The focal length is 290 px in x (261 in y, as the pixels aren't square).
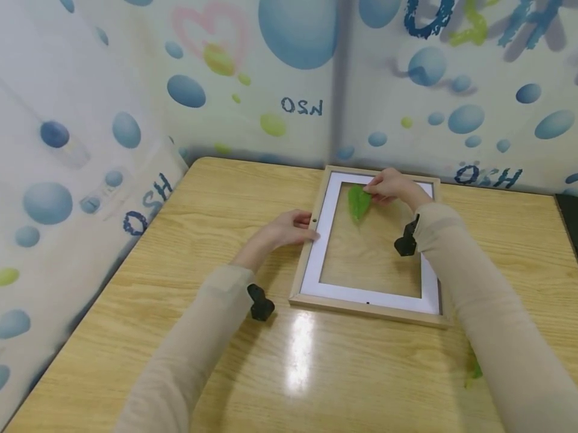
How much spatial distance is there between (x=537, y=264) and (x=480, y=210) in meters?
0.145

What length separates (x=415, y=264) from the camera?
0.466 meters

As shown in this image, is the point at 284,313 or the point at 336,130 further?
the point at 336,130

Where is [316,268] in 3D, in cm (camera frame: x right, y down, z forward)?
(4.5, 9.4, 46.4)

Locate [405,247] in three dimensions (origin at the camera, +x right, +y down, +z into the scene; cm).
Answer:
(17.4, 5.2, 41.1)

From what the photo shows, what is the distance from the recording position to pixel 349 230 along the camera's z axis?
52.6cm

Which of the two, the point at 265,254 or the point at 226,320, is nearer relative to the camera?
the point at 226,320

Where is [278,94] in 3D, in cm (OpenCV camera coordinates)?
(-1.7, -24.3, 51.7)

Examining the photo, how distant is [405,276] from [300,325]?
18.8 cm

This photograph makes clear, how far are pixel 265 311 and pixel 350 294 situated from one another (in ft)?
0.417

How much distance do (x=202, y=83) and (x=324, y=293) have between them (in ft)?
1.528

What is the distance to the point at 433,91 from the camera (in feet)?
1.497

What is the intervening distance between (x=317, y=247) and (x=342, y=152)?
243 mm

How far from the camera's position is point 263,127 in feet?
1.951

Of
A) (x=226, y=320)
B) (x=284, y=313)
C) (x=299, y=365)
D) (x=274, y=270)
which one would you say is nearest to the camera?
(x=226, y=320)

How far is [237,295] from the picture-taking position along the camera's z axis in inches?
13.85

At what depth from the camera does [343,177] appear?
1.917 feet

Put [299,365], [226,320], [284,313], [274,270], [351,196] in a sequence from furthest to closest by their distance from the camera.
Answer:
[351,196] > [274,270] > [284,313] > [299,365] > [226,320]

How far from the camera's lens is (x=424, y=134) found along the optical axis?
1.712 ft

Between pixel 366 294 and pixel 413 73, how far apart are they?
40.3 cm

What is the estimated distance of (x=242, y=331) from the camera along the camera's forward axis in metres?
0.426

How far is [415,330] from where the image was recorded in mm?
397
